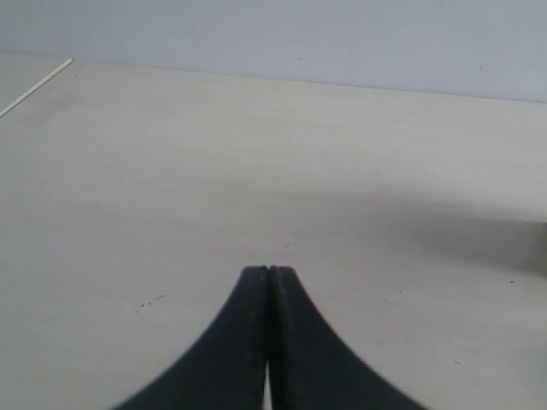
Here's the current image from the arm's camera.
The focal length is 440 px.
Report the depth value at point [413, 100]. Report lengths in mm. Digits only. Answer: 628
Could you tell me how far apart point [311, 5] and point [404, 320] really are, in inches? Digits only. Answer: 17.3
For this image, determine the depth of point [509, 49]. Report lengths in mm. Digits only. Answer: 602
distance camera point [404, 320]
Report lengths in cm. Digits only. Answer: 32.9
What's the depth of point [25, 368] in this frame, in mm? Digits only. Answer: 285
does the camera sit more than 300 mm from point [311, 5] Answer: Yes.
